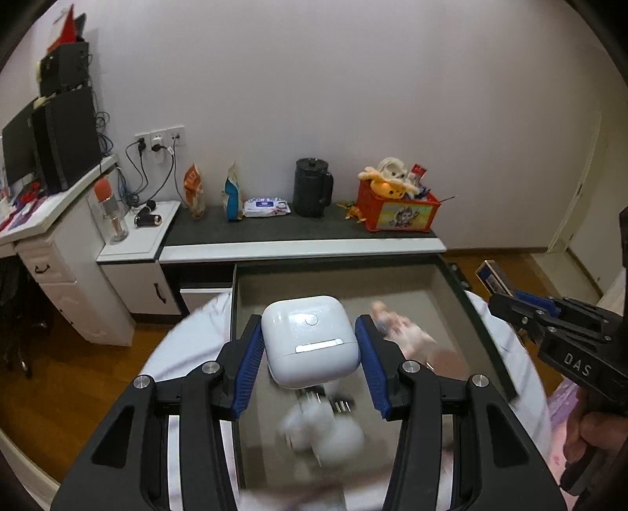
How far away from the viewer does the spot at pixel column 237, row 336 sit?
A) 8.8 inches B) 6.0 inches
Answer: A
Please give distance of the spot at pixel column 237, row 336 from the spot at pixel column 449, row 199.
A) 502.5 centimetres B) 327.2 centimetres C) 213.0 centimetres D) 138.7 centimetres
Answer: D
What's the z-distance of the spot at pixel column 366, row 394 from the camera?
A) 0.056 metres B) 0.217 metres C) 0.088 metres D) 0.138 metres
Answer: B
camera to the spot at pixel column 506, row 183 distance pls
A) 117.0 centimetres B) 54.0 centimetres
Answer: A
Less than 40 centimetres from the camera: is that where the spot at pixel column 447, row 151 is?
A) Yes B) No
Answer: B
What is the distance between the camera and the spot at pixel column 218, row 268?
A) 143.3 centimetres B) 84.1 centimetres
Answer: B
